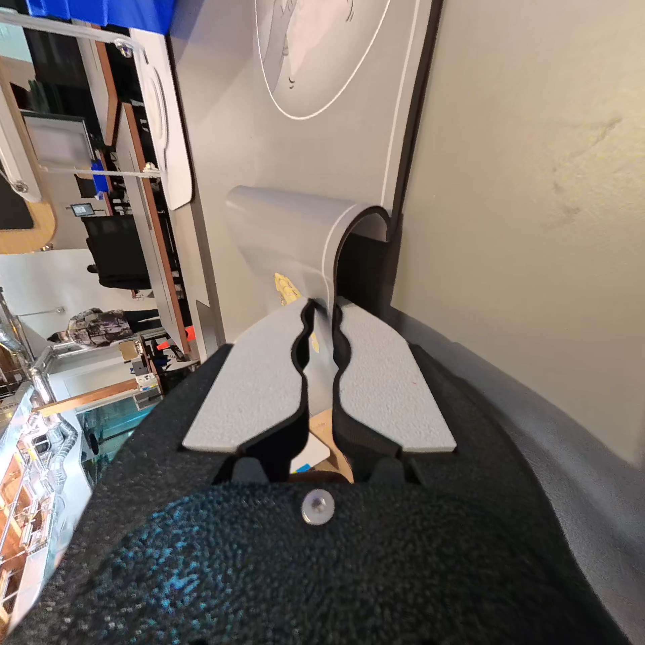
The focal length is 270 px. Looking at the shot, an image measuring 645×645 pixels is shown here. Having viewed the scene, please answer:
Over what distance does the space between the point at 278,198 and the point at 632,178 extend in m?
0.130

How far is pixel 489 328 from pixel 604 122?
6.1 centimetres

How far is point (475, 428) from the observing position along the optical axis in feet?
0.220

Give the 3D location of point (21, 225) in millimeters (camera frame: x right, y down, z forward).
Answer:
(-373, -120, 335)

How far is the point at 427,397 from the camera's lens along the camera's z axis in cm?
7.5

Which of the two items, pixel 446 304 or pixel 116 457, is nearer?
pixel 116 457

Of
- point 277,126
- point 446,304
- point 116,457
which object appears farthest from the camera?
point 277,126

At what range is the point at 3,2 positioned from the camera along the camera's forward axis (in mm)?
2200

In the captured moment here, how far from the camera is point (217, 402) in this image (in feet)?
0.240

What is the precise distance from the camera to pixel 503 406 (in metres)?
0.101

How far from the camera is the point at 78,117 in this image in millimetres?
1610

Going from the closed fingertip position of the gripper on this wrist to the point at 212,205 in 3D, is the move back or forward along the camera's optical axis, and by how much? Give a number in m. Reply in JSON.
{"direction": "forward", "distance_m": 0.147}

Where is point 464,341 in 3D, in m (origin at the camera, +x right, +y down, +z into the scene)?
(0.056, 0.008, 0.107)

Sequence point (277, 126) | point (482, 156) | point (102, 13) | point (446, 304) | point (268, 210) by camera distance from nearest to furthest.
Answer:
1. point (482, 156)
2. point (446, 304)
3. point (268, 210)
4. point (277, 126)
5. point (102, 13)

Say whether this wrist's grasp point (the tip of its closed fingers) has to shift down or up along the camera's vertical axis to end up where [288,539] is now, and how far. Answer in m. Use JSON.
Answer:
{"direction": "down", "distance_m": 0.047}

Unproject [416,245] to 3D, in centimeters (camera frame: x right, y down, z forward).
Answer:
(4.0, -3.2, 11.4)

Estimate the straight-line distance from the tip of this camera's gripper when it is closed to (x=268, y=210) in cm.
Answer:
5.6

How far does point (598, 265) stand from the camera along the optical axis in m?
0.073

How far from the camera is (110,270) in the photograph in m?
2.162

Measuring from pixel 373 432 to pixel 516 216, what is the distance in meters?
0.079

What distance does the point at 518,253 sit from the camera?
8.6cm

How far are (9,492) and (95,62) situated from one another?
616.8 centimetres

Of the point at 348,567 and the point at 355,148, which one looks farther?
the point at 355,148

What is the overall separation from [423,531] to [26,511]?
7309mm

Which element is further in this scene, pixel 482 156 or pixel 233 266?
pixel 233 266

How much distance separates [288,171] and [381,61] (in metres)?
0.076

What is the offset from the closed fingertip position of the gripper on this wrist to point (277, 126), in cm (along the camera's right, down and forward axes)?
(-2.6, -10.8, 2.0)
